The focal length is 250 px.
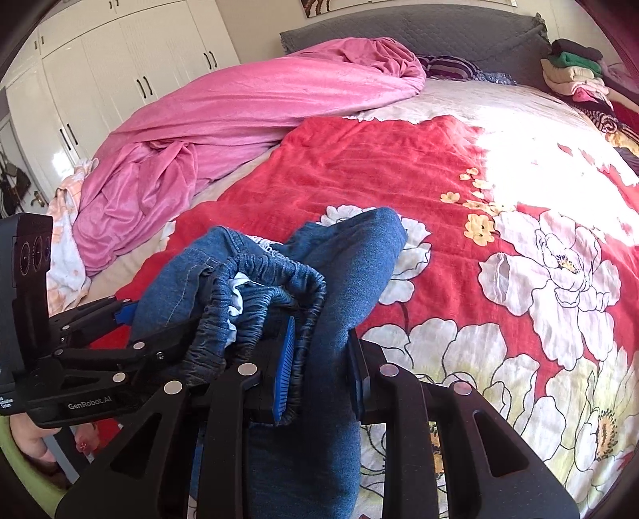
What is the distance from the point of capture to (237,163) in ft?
1.717

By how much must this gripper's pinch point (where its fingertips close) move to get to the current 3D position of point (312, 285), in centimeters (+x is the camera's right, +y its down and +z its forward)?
(-0.4, -2.4, 0.1)

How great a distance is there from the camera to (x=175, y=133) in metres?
0.441

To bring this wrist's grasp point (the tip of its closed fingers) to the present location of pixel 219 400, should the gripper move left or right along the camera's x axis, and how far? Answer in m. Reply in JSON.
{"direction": "left", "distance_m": 0.030}

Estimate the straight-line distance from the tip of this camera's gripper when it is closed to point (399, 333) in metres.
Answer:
0.055

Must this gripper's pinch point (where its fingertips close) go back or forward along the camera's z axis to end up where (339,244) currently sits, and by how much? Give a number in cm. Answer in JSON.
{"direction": "forward", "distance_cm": 4.0}

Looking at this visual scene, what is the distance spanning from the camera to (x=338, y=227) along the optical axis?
186 mm

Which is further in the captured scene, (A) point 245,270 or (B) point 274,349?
(A) point 245,270

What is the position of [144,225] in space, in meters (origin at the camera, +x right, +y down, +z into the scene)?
(-0.344, -0.073, 0.398)

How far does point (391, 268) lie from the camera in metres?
0.147

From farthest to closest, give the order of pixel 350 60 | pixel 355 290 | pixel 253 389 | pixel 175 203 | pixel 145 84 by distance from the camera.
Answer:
1. pixel 145 84
2. pixel 350 60
3. pixel 175 203
4. pixel 355 290
5. pixel 253 389

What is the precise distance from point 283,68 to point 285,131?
0.171 meters

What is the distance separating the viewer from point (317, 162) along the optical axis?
1.257ft

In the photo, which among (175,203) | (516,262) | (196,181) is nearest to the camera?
(516,262)

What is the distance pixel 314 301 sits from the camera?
128 millimetres

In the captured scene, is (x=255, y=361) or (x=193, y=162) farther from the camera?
(x=193, y=162)

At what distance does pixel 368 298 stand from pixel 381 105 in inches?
28.18

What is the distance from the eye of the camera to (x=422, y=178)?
10.33 inches

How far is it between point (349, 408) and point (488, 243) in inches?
6.50

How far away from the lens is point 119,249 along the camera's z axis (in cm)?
40.6

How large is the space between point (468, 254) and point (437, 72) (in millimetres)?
1521

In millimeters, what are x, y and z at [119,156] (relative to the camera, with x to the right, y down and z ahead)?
(-471, -252, 399)

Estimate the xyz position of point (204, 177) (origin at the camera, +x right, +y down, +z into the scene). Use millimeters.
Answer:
(-254, -192, 488)

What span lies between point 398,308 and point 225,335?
0.110 metres

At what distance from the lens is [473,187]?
226mm

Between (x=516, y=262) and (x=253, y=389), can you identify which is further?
(x=516, y=262)

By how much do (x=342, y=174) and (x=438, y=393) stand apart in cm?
31.5
